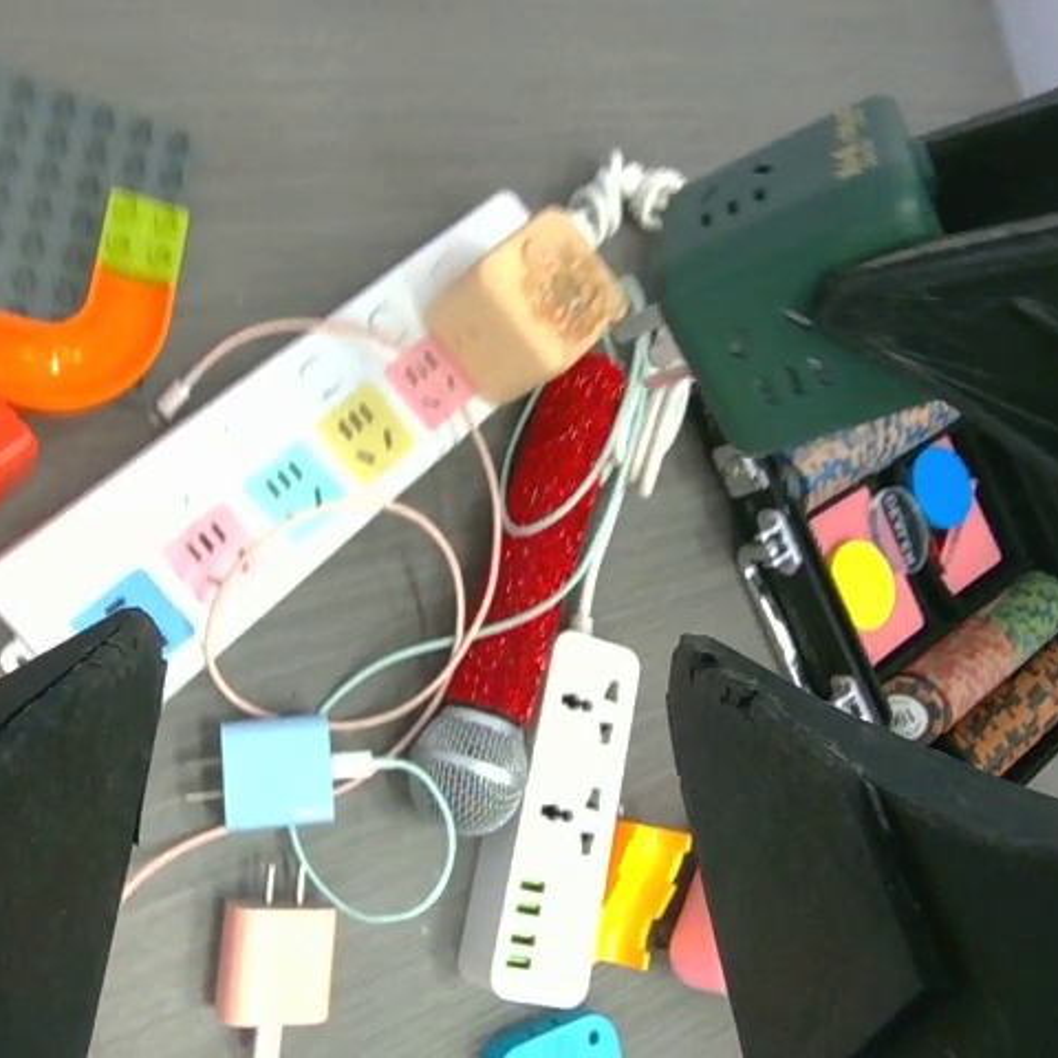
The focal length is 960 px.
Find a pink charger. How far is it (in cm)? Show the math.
Position in the image: (276, 962)
Edges: (218, 956), (332, 966)
Apparent size = sqrt((332 - 218)^2 + (966 - 956)^2) = 114 px
True size ≈ 4.4 cm
Distance from the camera = focal length * true size / apparent size = 960 * 4.4 / 114 = 37.1 cm
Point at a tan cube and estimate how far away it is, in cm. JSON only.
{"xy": [527, 305], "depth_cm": 38.5}
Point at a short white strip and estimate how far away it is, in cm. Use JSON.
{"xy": [563, 818], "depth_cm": 42.2}
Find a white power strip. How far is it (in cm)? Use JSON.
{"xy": [254, 472], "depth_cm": 38.5}
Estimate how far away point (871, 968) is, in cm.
7.9
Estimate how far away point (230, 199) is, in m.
0.432
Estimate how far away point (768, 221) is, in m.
0.202
